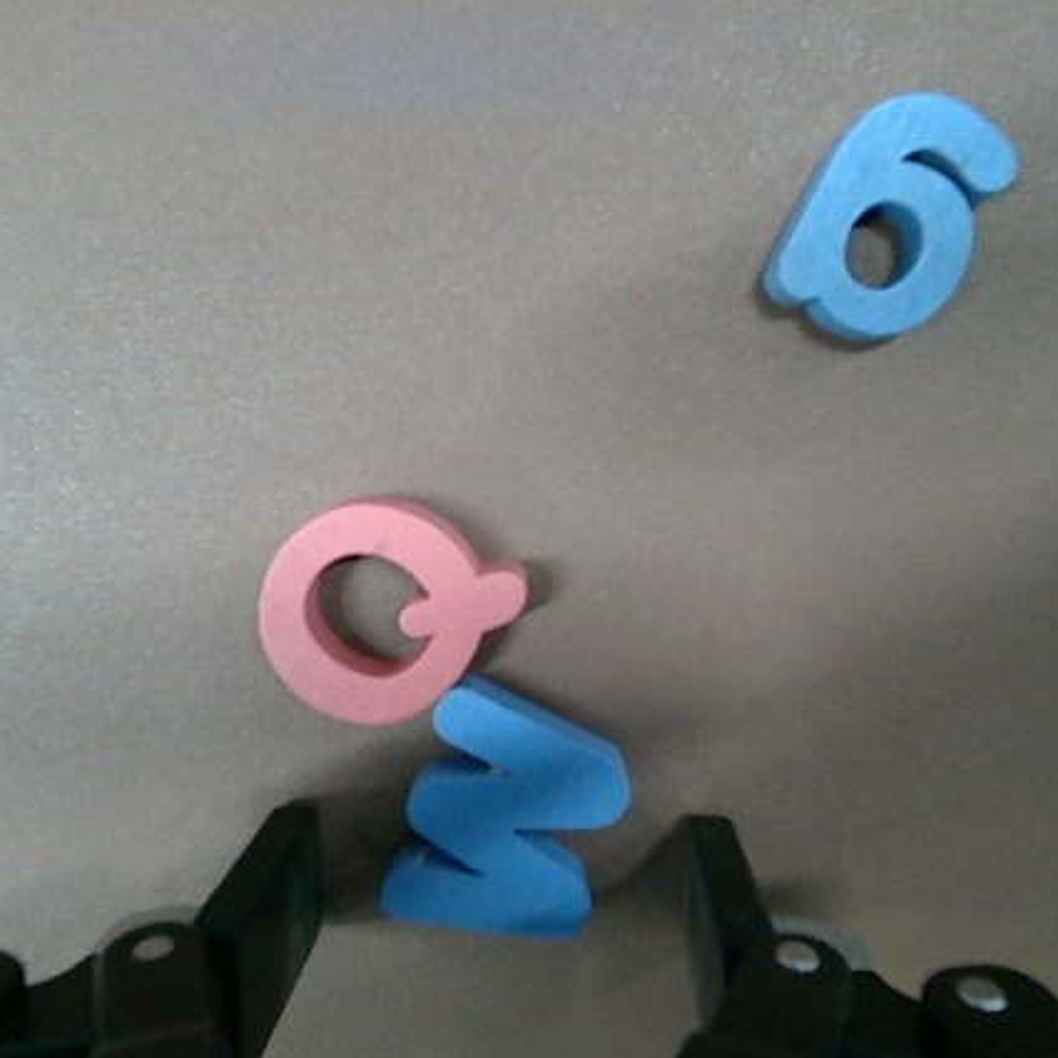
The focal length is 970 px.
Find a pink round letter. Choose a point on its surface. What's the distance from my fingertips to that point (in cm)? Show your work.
Where the fingertips would meet: pixel (499, 885), depth ≈ 16.4 cm
Pink round letter: pixel (466, 598), depth ≈ 13.8 cm
Forward = object depth - fingertip depth = 13.8 - 16.4 = -2.6 cm
Right of the fingertips ≈ -0.3 cm
Down from the fingertips ≈ -5.1 cm
Distance = sqrt(forward^2 + right^2 + down^2) = sqrt((-2.6)^2 + (-0.3)^2 + (-5.1)^2) = 5.7 cm
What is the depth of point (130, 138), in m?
0.14
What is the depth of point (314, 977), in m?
0.16
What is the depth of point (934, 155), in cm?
12.9
